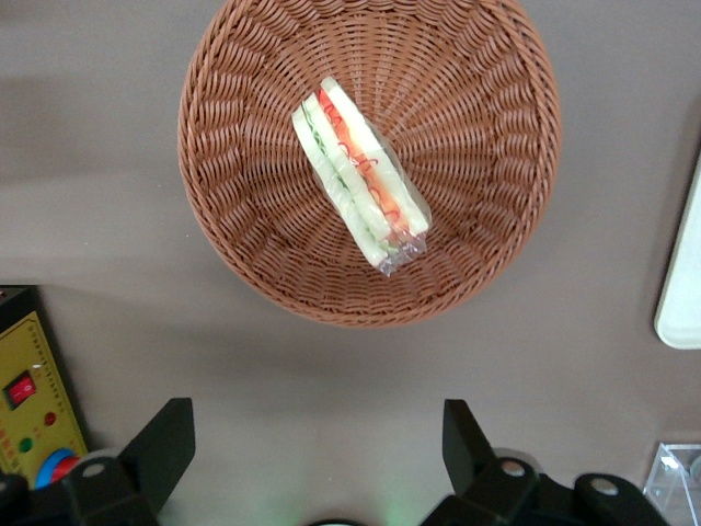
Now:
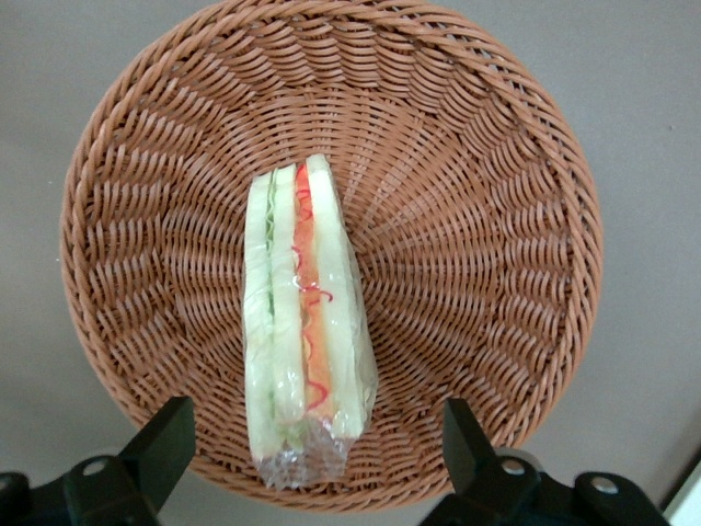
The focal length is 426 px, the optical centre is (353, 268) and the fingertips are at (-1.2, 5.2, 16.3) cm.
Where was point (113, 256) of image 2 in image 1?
[227, 210]
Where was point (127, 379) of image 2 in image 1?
[272, 283]
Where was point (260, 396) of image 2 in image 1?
[361, 232]
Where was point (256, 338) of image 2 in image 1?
[343, 204]
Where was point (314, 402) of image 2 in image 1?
[394, 221]
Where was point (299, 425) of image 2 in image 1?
[391, 236]
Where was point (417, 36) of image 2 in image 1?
out of view
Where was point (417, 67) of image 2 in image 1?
out of view
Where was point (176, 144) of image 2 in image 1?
[231, 117]
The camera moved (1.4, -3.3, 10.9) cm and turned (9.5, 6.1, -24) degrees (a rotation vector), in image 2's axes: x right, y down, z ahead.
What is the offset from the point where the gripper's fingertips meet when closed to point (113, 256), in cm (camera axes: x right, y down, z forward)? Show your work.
In image 1: (227, 210)
Lens distortion: small
With the camera's turn undone = (227, 210) rotated by (-9.5, -6.1, 24) degrees = (201, 222)
Parallax in x = 201 - 113 = 88 px
Pixels from centre = 201 - 353 = -152 px
Depth = (focal length · move right - pixels from centre · move ahead) / parallax = (426 · 1.4 - (-152) · 10.9) / 88 = (596.4 - (-1656.8)) / 88 = 2253.2 / 88 = 25.6 cm
Right of the camera = (x - centre x) · depth / focal length = (113 - 353) · 25.6 / 426 = -14.4 cm
Down from the camera = (y - centre y) · depth / focal length = (256 - 268) · 25.6 / 426 = -0.7 cm
Offset = (right, down, depth) - fingertips = (-14.4, -0.7, 25.6) - (-1.2, 5.2, 16.3) = (-13.2, -5.9, 9.3) cm
Is that point where the fingertips would close? no
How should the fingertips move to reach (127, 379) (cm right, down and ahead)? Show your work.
In image 1: (272, 283)
Lens distortion: small
With the camera's turn undone = (272, 283) rotated by (-9.5, -6.1, 24) degrees = (210, 308)
Parallax in x = 210 - 127 = 83 px
Pixels from centre = 210 - 353 = -143 px
Depth = (focal length · move right - pixels from centre · move ahead) / parallax = (426 · 1.4 - (-143) · 10.9) / 83 = (596.4 - (-1558.7)) / 83 = 2155.1 / 83 = 26.0 cm
Right of the camera = (x - centre x) · depth / focal length = (127 - 353) · 26.0 / 426 = -13.8 cm
Down from the camera = (y - centre y) · depth / focal length = (379 - 268) · 26.0 / 426 = 6.8 cm
Offset = (right, down, depth) - fingertips = (-13.8, 6.8, 26.0) - (-1.2, 5.2, 16.3) = (-12.6, 1.6, 9.7) cm
Is that point where the fingertips would close? no
